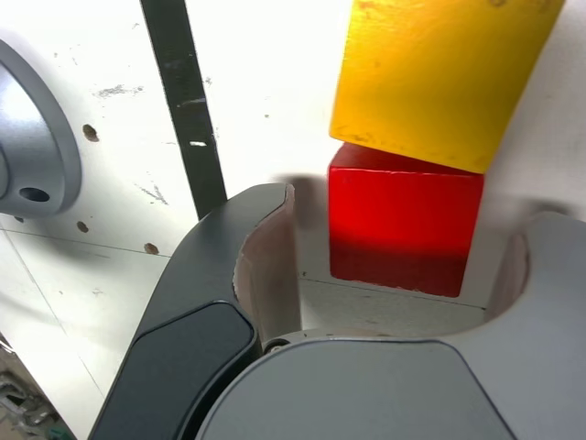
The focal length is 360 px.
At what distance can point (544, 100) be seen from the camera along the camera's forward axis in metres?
0.108

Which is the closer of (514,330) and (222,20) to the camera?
(514,330)

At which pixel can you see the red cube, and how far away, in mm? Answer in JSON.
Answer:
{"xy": [397, 225], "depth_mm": 101}

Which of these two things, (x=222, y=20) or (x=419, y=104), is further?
(x=222, y=20)

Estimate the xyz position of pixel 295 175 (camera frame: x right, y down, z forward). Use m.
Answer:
(0.002, -0.019, 0.150)

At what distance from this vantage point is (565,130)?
0.360 feet

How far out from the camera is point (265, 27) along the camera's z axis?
125 mm

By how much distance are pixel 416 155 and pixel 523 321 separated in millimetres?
44

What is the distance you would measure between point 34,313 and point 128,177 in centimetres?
21.4

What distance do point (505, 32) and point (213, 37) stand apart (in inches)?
3.90

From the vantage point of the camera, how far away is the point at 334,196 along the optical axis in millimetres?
104

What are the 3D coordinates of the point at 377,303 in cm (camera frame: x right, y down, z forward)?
(4.2, 4.0, 17.1)

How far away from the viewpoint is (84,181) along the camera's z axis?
0.198 metres

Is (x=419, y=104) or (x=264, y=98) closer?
(x=419, y=104)

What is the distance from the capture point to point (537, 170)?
118mm

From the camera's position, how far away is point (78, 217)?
21.7 cm

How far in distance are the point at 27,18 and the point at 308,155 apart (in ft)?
0.452

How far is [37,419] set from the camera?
2476mm
